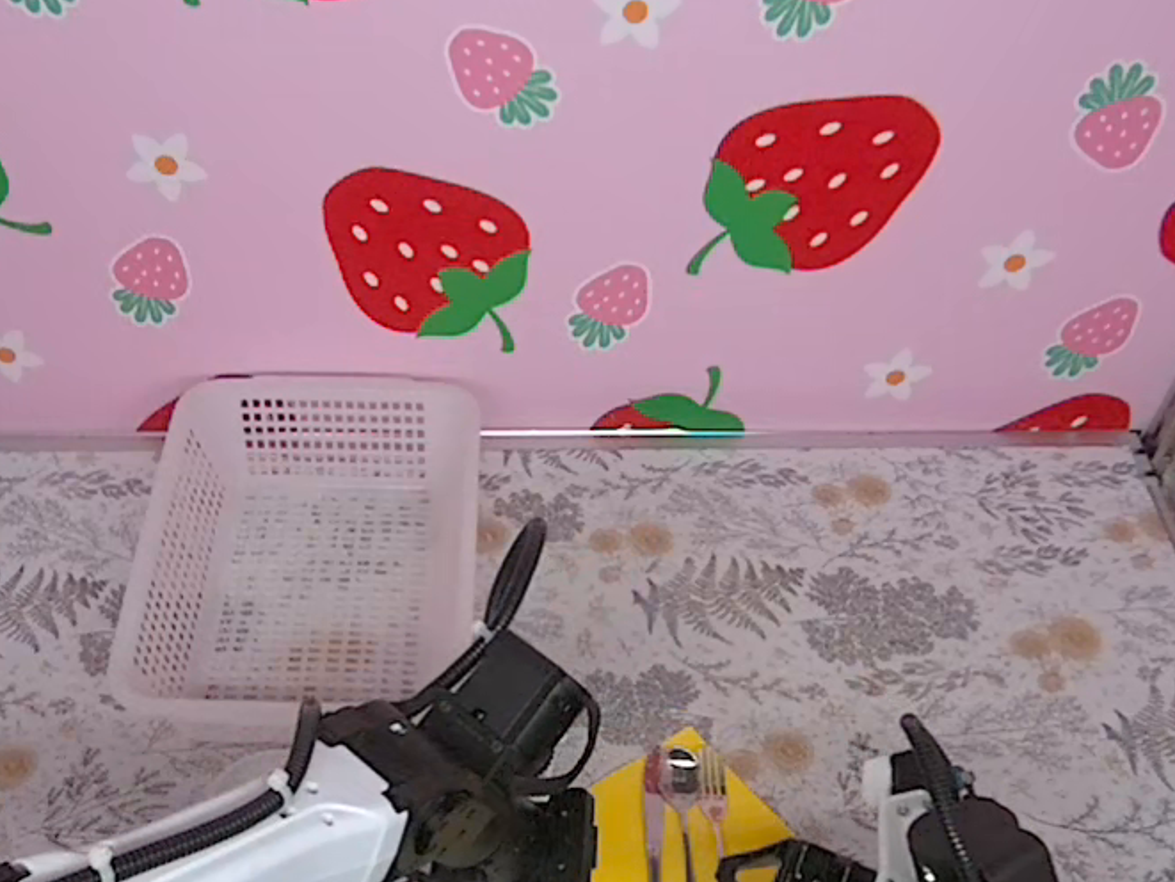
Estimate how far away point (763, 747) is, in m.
1.031
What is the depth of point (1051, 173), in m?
1.069
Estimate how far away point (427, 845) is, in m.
0.626
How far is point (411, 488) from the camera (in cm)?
119.3
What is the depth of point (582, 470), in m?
1.230
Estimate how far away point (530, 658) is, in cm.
68.8
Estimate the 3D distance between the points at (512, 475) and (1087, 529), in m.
0.526
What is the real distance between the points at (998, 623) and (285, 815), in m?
0.765
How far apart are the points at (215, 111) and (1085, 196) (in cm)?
71.8
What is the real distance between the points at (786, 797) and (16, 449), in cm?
77.5
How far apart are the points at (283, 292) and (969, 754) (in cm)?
70.2
